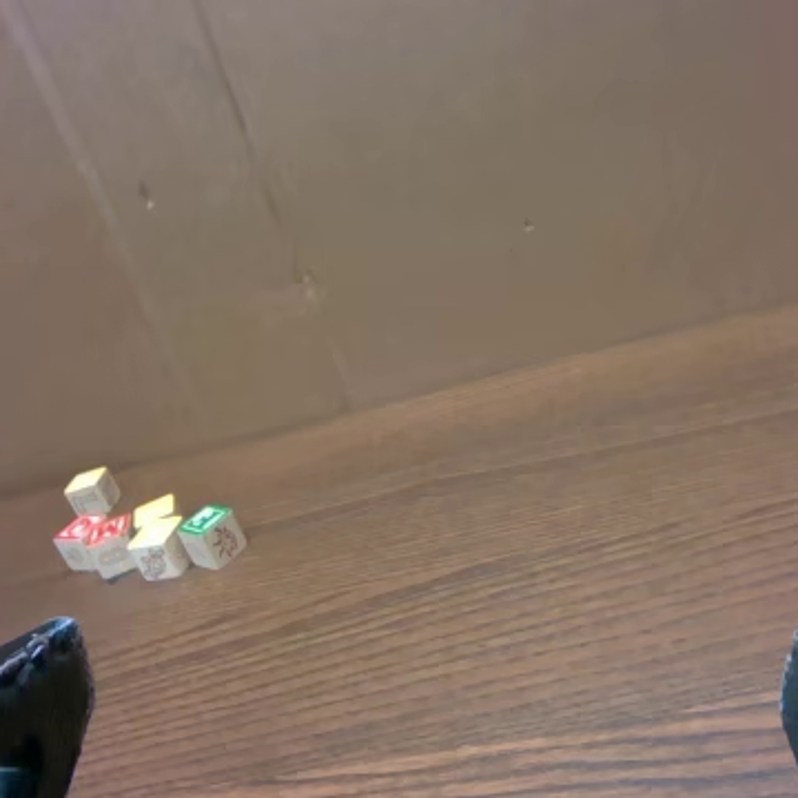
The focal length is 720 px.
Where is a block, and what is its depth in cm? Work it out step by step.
Position in the image: (213, 541)
Edge pixels: (199, 512), (225, 564)
Size in pixels = √((225 − 199)² + (564 − 512)²) = 58 px
Actual size ≈ 3.9 cm
Depth = focal length × actual size / size in pixels = 720 × 3.9 / 58 = 48.4 cm
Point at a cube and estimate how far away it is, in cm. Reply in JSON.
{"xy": [91, 490], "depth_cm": 60.6}
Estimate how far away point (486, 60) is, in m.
0.536
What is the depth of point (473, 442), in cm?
54.7
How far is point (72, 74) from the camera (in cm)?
55.3
